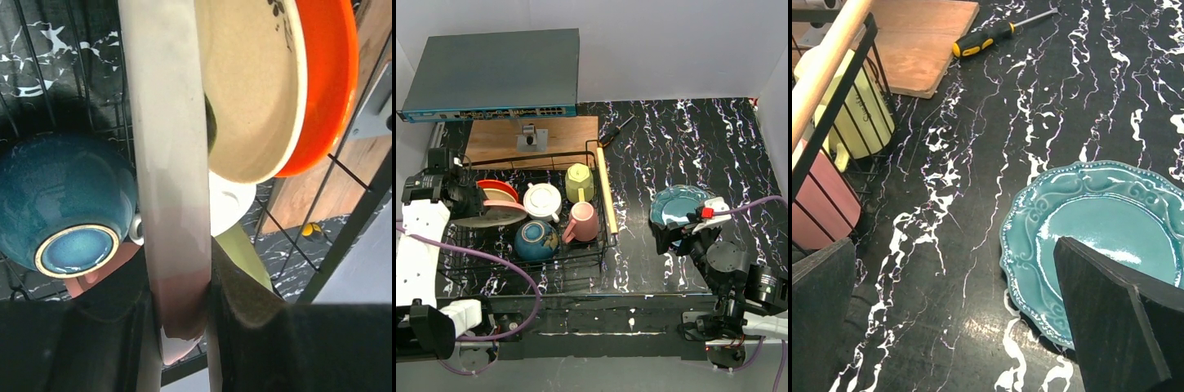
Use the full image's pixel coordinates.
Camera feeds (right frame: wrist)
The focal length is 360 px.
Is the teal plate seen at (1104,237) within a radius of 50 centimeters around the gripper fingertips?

Yes.

